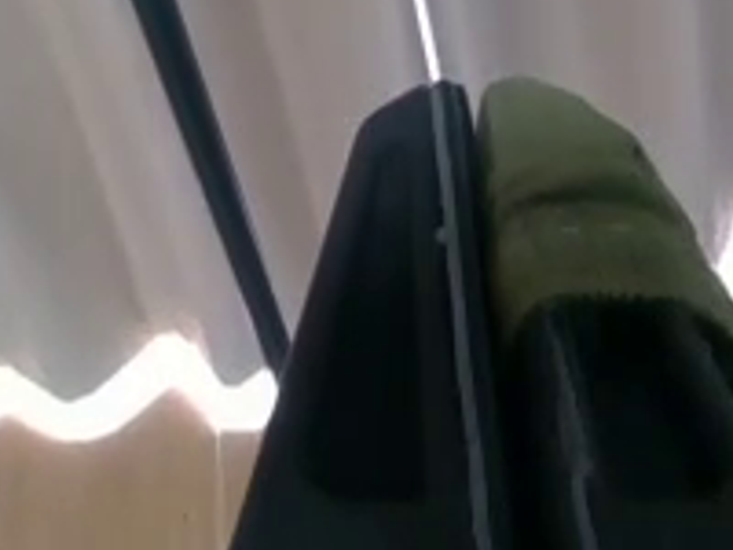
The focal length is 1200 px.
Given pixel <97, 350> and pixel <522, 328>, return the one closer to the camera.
pixel <522, 328>
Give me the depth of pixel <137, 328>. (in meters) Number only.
1.230
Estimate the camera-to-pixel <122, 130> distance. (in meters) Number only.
1.039
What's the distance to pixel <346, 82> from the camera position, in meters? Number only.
1.003
